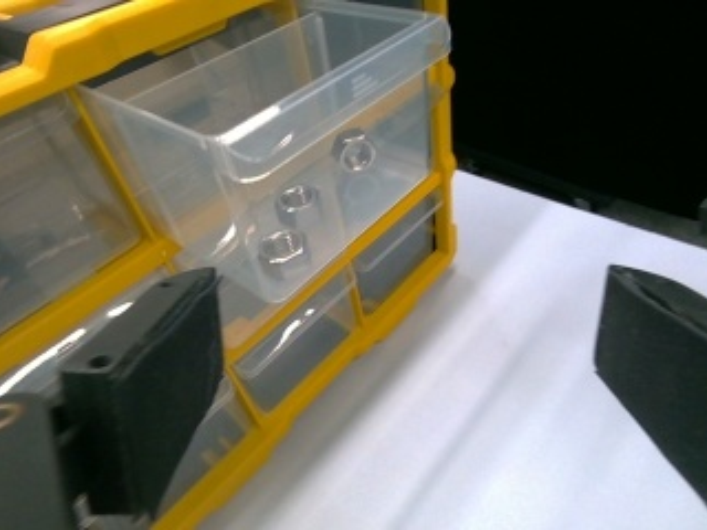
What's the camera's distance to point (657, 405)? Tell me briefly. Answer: The range from the camera to point (657, 405) is 7.9 centimetres.
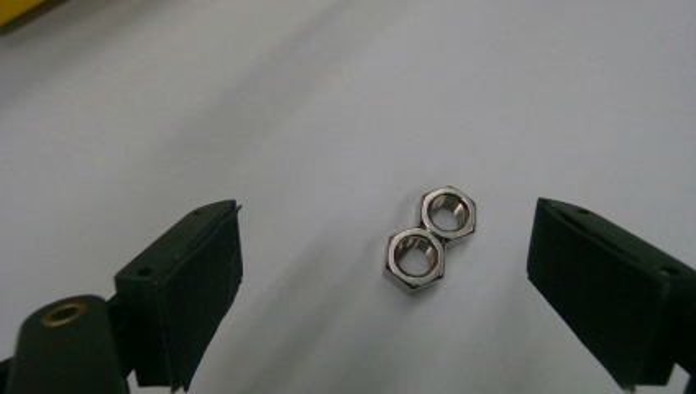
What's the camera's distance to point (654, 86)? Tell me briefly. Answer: The range from the camera to point (654, 86) is 17.1 centimetres.
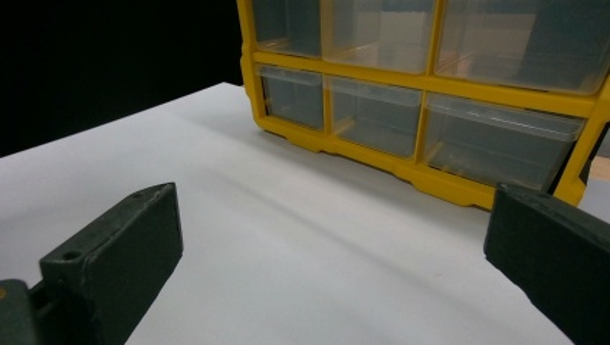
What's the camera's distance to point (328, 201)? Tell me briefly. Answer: The range from the camera to point (328, 201) is 33.1 centimetres.
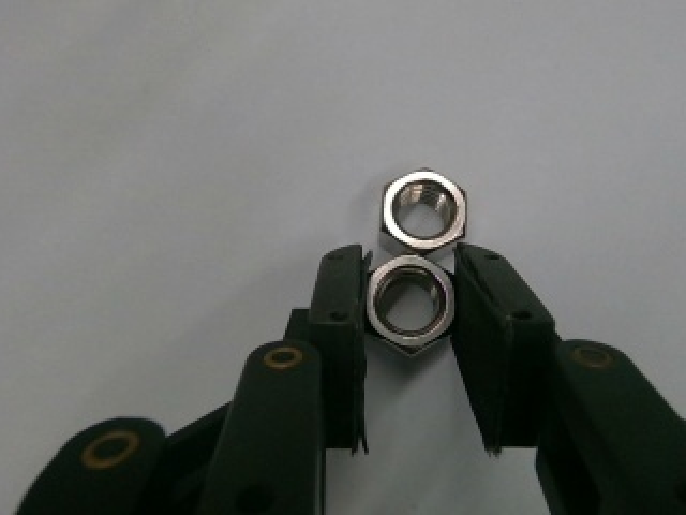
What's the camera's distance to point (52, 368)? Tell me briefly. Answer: The range from the camera to point (52, 368) is 11.6 centimetres.
